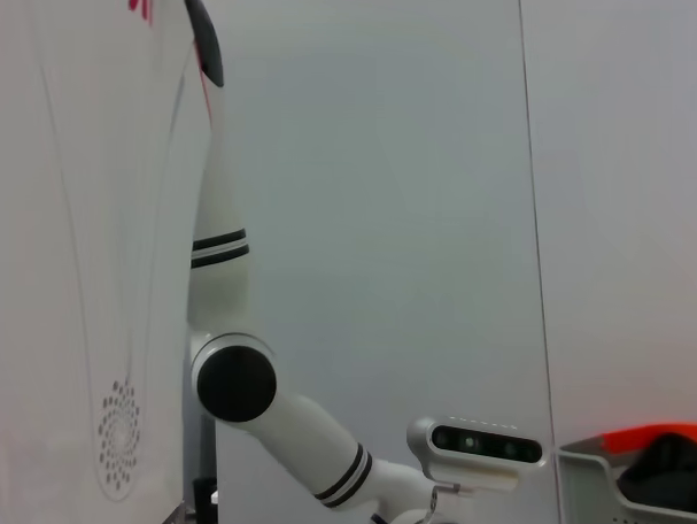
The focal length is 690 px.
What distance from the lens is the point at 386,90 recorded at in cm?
84.1

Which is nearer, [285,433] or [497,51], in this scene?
[285,433]

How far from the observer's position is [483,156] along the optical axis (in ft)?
2.713

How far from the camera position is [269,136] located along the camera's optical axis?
0.832 meters

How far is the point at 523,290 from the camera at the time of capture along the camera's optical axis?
2.670ft

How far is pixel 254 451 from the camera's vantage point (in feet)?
2.586

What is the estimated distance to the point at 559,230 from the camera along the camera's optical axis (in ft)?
2.677

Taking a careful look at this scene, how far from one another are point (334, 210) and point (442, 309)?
0.173 metres

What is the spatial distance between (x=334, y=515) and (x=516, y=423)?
23.2cm

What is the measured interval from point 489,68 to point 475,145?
0.312ft

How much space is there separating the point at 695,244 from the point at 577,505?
356 mm

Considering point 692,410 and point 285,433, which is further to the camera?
point 692,410

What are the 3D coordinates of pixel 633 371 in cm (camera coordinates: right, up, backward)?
(32.8, -12.7, -80.1)

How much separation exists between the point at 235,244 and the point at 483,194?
382 mm

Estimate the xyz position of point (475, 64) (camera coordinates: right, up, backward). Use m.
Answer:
(0.153, 0.237, -0.839)

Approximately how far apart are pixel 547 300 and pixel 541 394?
0.110m

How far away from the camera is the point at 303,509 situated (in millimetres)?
780

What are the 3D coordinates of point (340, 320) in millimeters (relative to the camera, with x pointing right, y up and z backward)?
(-9, -68, -813)

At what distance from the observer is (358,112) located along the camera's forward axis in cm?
83.8

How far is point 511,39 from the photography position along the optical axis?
84.0 cm
